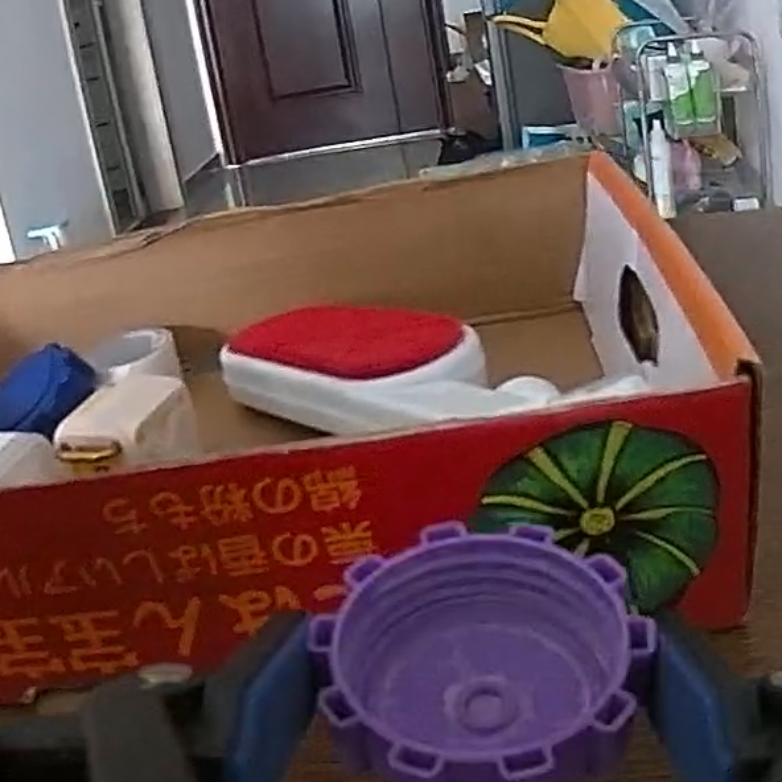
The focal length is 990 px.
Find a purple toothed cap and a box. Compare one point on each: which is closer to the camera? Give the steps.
Purple toothed cap: pixel (481, 666), depth ≈ 14.1 cm
Box: pixel (19, 593), depth ≈ 22.2 cm
Comparison: 14.1 < 22.2
Answer: purple toothed cap
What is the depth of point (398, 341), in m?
0.331
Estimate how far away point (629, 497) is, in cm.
21.7
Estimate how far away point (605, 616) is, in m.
0.141
